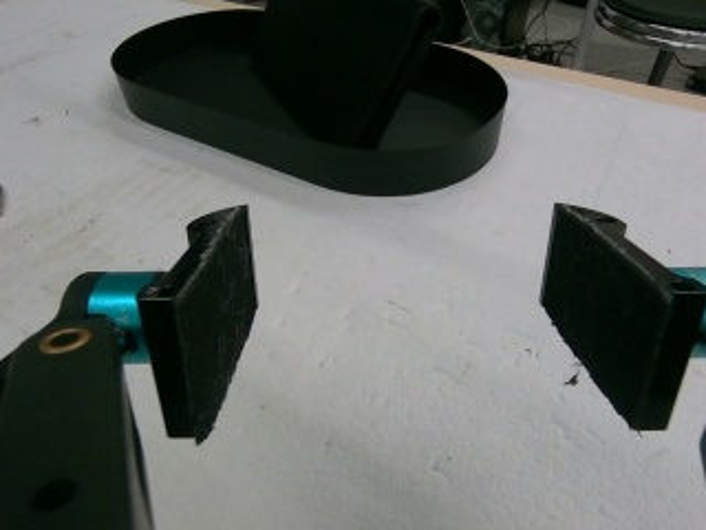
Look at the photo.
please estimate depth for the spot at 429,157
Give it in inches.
10.0 inches.
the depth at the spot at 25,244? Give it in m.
0.250 meters.
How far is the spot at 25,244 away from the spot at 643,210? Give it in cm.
32.6 centimeters.
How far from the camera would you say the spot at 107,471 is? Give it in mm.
49 millimeters.
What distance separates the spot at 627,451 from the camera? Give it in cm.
16.2 centimeters.
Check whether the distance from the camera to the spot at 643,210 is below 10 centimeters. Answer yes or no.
No.
